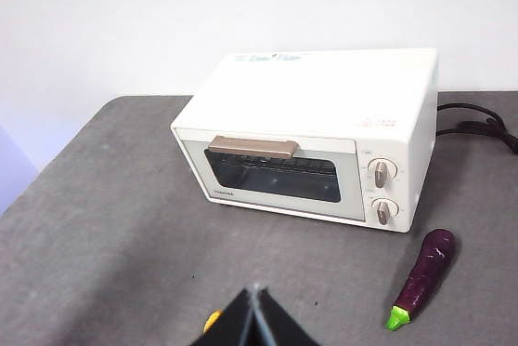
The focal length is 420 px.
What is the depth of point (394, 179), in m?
0.549
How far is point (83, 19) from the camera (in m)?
1.030
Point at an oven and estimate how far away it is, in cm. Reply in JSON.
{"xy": [316, 135], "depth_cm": 54.8}
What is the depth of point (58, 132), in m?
1.437
